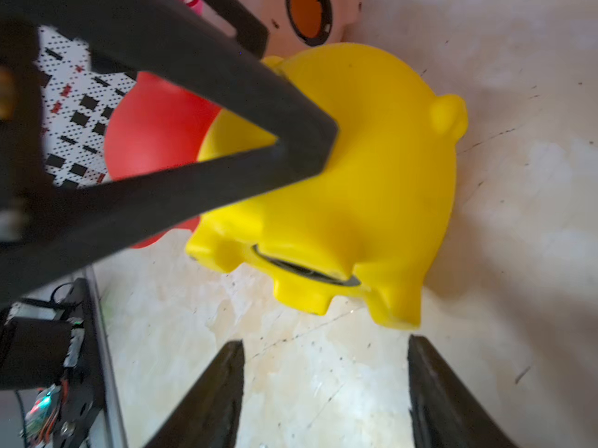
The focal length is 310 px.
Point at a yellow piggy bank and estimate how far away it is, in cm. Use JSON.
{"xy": [344, 233], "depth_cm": 10.1}
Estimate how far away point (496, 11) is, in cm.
18.3
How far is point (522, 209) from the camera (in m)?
0.139
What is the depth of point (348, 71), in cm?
10.9
